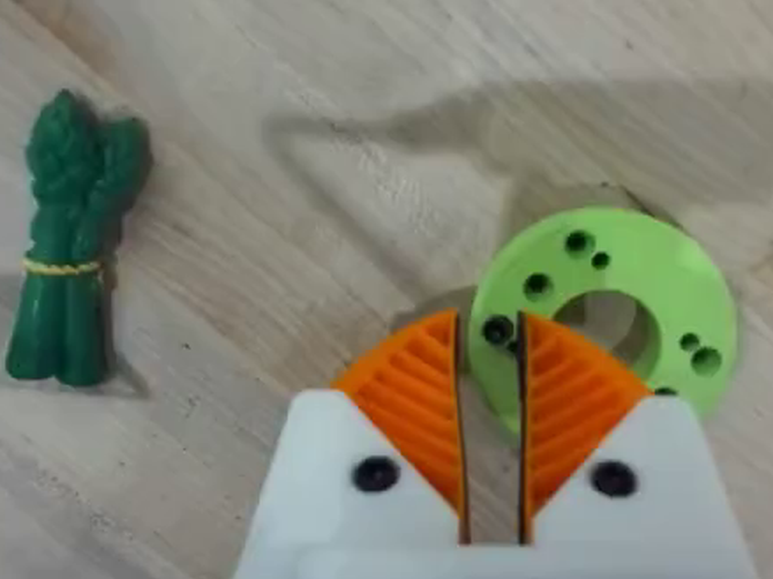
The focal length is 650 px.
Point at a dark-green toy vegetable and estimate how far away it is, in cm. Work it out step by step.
Pixel: (69, 244)
Edge pixels: (60, 382), (94, 111)
Span in the image = sqrt((94 - 60)^2 + (382 - 111)^2) = 273 px
Actual span: about 9.5 cm
Distance from the camera = focal length * actual span / span in the image = 650 * 9.5 / 273 = 22.6 cm
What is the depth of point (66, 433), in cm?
24.9
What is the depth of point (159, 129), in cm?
22.4
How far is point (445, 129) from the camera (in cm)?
22.1
